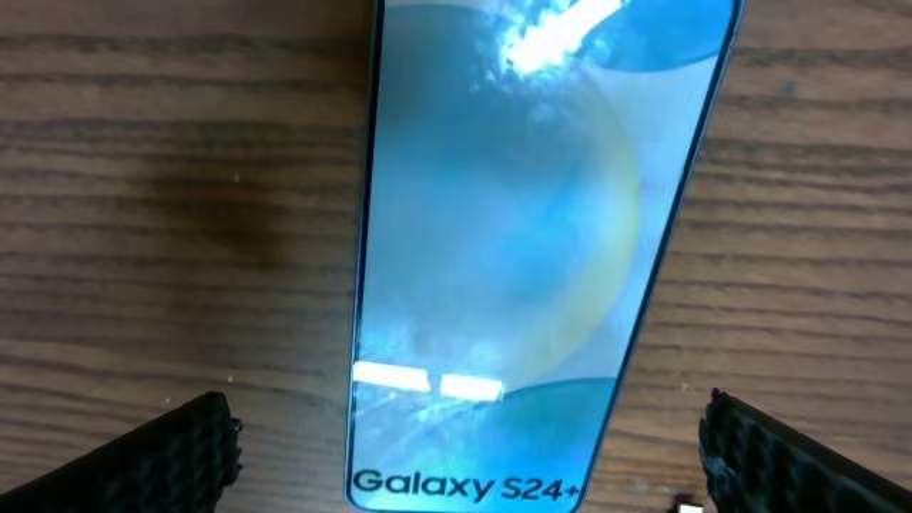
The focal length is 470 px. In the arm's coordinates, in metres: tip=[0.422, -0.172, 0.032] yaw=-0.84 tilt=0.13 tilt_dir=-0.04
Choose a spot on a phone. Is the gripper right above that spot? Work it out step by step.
Phone: pixel (543, 94)
Going straight down, the gripper lands at: (443, 349)
Offset right in the image ≈ 0.021 m
Offset up in the image ≈ 0.063 m
Image right, in the arm's axes = (cos(yaw), sin(yaw)) = (cos(-0.84), sin(-0.84)) = (0.667, -0.745)
Image up, in the arm's axes = (-sin(yaw), cos(yaw)) = (0.745, 0.667)
Move = offset right × image right + offset up × image up = 0.021 × (0.667, -0.745) + 0.063 × (0.745, 0.667) = (0.061, 0.026) m
Goal = tip + move = (0.422, -0.172) + (0.061, 0.026) = (0.483, -0.146) m
Length of the move = √(0.061² + 0.026²) = 0.066 m
Lined up (within 0.02 m)? 0.066 ≥ 0.02, so no
